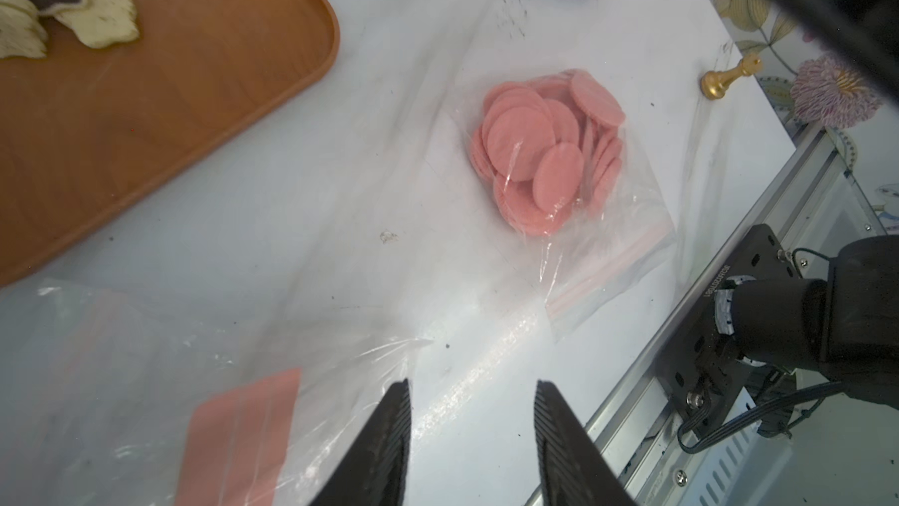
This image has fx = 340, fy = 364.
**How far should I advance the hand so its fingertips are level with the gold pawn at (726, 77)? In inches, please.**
11.5

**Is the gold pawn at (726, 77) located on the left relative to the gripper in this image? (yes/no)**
No.

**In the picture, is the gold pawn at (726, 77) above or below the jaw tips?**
Above.

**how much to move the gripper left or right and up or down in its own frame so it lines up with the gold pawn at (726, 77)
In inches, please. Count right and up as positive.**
[9.9, 2.0]

